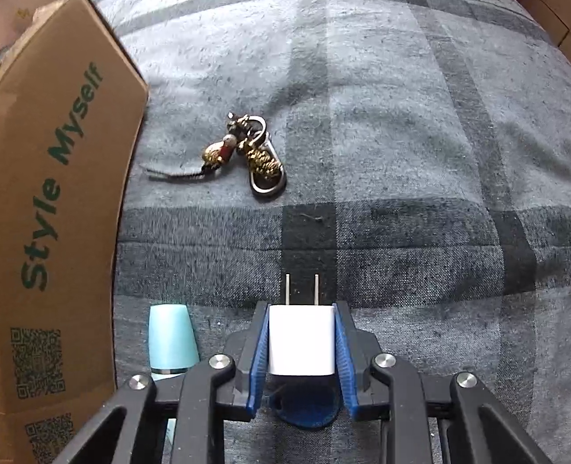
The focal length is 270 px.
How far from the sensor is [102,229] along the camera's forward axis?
0.439 feet

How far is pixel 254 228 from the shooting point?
140 mm

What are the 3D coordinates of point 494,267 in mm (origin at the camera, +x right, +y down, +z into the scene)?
(107, 18, 110)

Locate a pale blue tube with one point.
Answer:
(173, 342)

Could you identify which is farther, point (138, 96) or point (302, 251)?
point (138, 96)

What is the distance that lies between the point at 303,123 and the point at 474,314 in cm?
14.2

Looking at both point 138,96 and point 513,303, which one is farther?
point 138,96

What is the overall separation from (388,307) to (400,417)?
68mm

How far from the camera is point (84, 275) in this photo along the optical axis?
4.55 inches

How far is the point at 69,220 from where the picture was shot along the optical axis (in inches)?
4.20

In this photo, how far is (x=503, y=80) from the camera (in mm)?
148

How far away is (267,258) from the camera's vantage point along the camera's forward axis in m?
0.13

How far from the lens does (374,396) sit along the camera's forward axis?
0.07 meters

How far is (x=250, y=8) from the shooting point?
20.8cm

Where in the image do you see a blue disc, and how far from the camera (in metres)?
(307, 408), 0.107 metres

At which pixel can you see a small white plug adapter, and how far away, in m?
(301, 342), 0.101 m

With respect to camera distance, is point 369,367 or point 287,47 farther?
point 287,47

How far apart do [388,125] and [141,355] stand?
193 millimetres

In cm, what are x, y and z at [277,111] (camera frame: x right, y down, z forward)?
(-0.6, -7.6, 16.1)

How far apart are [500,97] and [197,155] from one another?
22.8 cm
